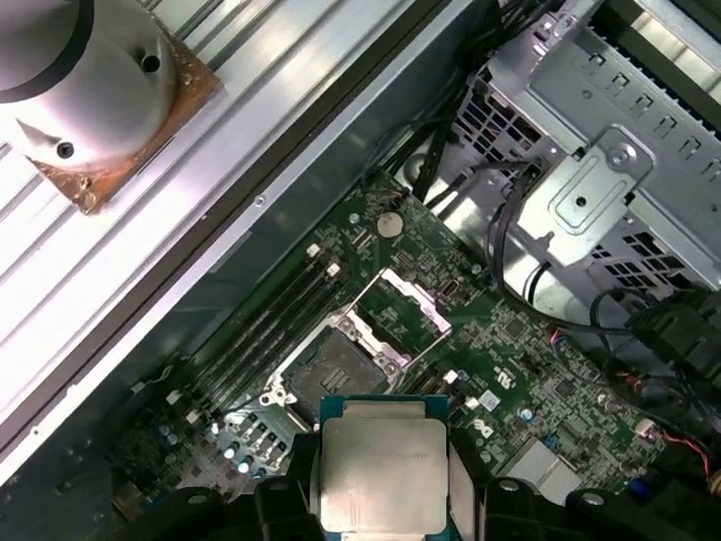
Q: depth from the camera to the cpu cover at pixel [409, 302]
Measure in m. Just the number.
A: 0.341
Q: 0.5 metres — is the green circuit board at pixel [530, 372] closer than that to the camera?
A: yes
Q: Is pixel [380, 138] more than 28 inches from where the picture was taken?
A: no
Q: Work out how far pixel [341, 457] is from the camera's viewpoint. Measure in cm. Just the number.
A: 15.0
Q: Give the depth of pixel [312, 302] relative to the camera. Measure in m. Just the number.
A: 0.339
